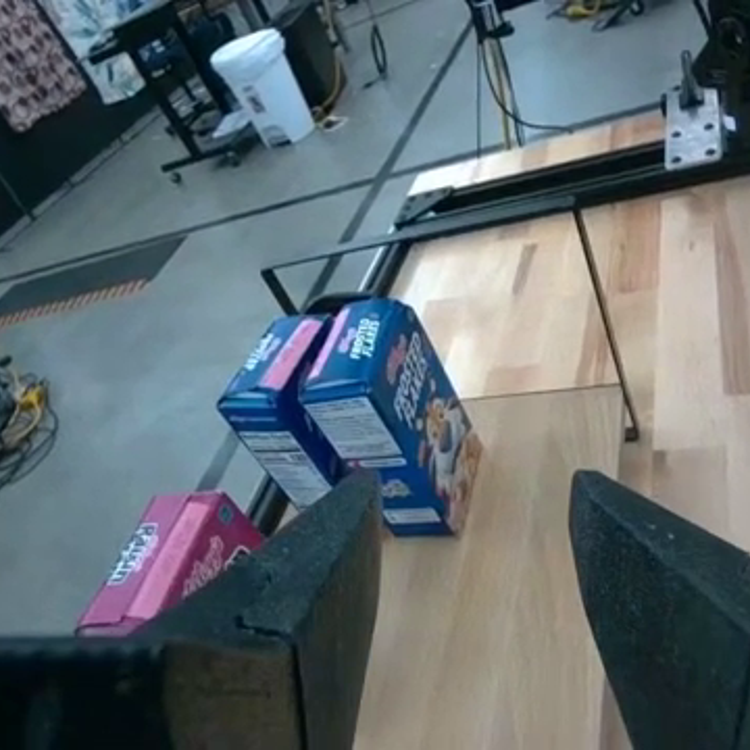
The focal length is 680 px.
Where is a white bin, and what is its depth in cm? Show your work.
Location: (257, 84)
Opposite edges: (238, 100), (297, 78)
Size in pixels = √((297 - 238)² + (100 - 78)²) = 63 px
Physical size ≈ 37.9 cm
Distance = focal length × physical size / size in pixels = 680 × 37.9 / 63 = 409.1 cm
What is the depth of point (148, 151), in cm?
543.5
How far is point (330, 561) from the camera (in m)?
0.07
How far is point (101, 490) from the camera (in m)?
2.27
